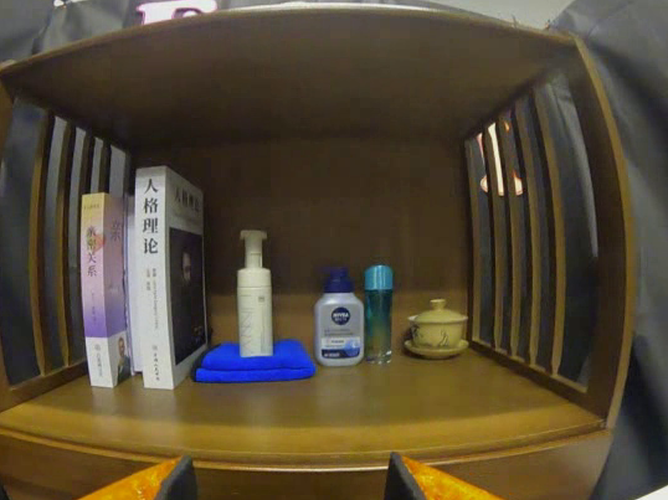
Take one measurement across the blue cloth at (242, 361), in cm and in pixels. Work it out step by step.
True size ≈ 12.5 cm
Edges: (199, 364), (310, 358)
Size in the image = sqrt((310 - 199)^2 + (364 - 358)^2) = 111 px
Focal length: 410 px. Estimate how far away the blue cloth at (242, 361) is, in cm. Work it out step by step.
Distance = focal length * true size / size in the image = 410 * 12.5 / 111 = 46.2 cm
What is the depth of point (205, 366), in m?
0.44
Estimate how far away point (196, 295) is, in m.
0.52
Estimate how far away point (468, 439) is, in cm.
27.0
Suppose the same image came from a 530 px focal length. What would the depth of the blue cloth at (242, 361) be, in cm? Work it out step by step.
Distance = focal length * true size / size in the image = 530 * 12.5 / 111 = 59.7 cm
